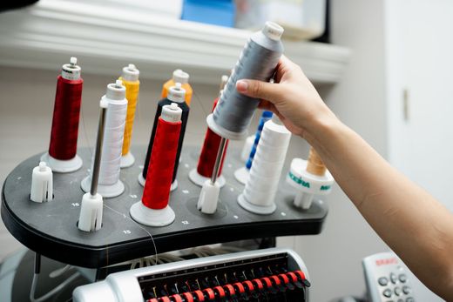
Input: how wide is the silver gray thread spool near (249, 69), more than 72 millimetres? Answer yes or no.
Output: No
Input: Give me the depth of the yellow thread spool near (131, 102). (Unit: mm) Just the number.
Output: 785
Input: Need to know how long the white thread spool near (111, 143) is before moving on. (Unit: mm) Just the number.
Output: 124
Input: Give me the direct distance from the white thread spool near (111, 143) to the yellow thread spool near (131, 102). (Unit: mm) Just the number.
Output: 77
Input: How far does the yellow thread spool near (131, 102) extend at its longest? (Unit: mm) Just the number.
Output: 113
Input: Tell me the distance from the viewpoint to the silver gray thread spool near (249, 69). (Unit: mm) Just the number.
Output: 681
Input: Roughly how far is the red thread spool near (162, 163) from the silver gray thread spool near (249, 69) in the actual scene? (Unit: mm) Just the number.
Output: 129
